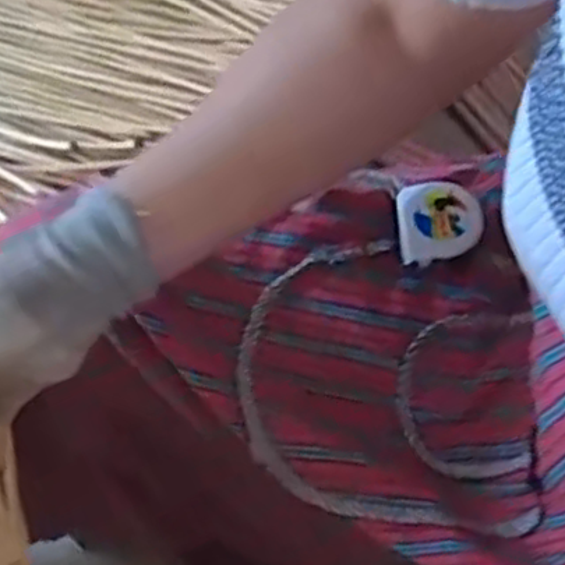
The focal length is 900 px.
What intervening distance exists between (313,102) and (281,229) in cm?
9.5

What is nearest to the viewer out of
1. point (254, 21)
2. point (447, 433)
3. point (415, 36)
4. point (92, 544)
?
point (415, 36)

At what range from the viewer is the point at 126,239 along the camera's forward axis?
47.0 cm

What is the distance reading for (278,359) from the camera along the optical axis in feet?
1.789

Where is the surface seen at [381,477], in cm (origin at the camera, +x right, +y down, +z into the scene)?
(5.8, 11.5, 51.8)

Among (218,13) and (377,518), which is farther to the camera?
(218,13)

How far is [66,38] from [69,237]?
610 mm

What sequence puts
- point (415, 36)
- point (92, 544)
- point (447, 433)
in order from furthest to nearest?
point (92, 544) > point (447, 433) > point (415, 36)

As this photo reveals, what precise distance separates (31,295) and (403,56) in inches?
8.92

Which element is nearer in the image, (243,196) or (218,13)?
(243,196)

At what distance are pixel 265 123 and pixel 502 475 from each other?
240 mm

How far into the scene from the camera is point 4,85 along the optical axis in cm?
99.4

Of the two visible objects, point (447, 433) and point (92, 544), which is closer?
point (447, 433)

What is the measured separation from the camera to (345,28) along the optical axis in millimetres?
473

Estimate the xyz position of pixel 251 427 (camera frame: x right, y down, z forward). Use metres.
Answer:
(-0.018, 0.086, 0.525)

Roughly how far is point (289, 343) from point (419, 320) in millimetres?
81

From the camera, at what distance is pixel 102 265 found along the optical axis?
46.7cm

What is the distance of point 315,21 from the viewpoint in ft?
1.558

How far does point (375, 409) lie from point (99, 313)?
0.581 feet

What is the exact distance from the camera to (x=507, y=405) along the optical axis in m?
0.530

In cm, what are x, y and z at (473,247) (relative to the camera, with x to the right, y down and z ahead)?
(11.6, -2.1, 54.9)

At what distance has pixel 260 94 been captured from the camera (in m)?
0.478

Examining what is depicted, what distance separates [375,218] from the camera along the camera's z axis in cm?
56.3
